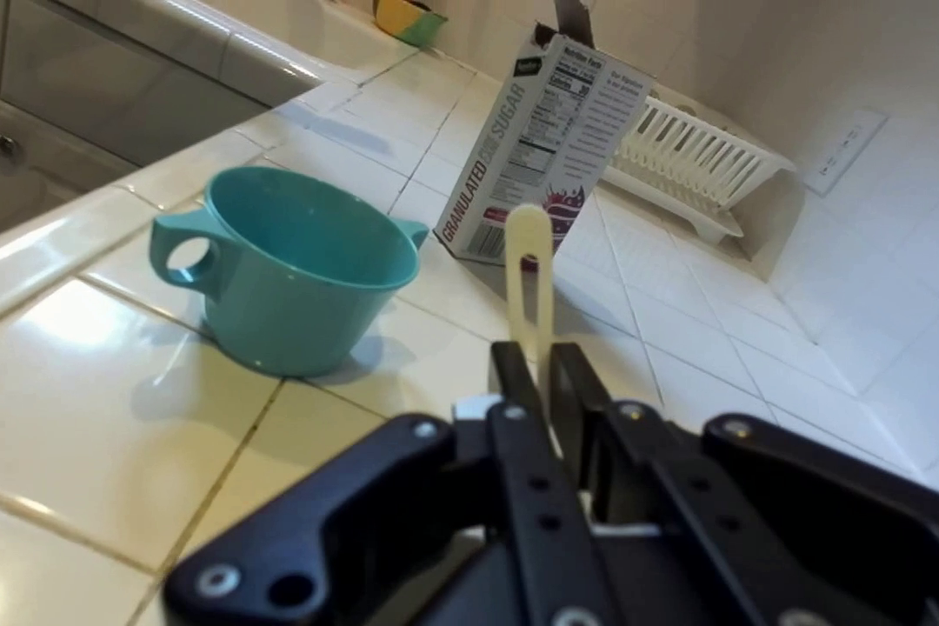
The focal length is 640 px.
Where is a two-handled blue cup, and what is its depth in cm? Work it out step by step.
Position in the image: (296, 311)
Edges: (154, 219), (377, 313)
Apparent span = √((377 - 154)² + (313 - 219)²) = 242 px
Actual span ≈ 9.3 cm
Distance = focal length × actual span / apparent span = 640 × 9.3 / 242 = 24.6 cm
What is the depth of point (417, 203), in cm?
53.9
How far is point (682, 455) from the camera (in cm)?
10.6
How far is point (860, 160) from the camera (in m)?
0.793
